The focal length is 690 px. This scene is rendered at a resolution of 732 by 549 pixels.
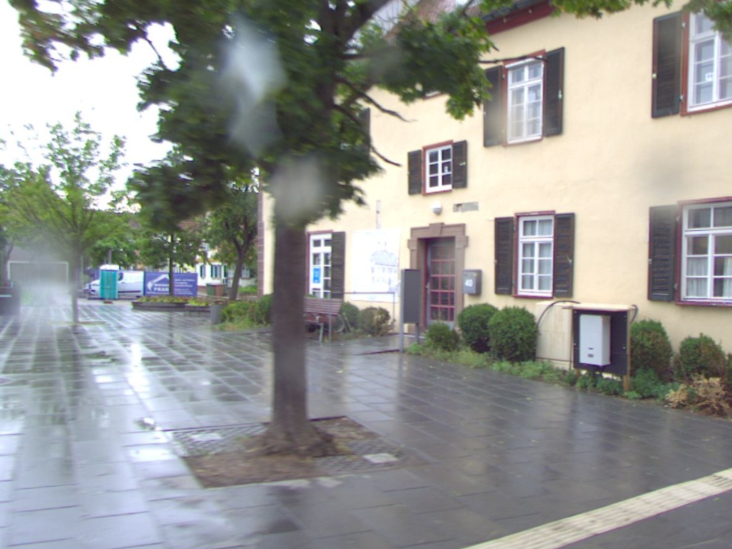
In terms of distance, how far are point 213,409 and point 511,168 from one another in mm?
8422

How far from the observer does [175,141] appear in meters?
4.47

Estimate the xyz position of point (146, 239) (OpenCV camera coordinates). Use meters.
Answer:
(-11.11, -1.67, 35.48)

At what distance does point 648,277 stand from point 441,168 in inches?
225

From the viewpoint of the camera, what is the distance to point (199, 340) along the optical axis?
15542mm

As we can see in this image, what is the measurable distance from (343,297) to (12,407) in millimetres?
11350

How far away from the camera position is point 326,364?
1138cm

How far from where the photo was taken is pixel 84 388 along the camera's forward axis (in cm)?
894

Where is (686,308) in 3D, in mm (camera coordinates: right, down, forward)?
(5112, 518, 10794)

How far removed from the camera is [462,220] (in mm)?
14886

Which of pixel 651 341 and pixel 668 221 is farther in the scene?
pixel 668 221

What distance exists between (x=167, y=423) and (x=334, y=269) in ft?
39.4

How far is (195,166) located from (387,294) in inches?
483

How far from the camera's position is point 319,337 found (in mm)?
15702

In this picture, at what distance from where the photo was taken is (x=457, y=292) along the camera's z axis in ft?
49.0

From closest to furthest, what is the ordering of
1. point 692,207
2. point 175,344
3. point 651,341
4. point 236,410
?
point 236,410, point 651,341, point 692,207, point 175,344

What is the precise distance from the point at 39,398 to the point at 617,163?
31.4 ft

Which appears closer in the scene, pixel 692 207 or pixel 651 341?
pixel 651 341

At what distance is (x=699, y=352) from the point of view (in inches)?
378

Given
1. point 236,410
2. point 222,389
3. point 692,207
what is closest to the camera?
point 236,410

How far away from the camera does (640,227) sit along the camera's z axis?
37.6 ft

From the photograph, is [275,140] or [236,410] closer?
[275,140]

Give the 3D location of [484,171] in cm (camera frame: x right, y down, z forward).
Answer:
(248, -206, 1437)
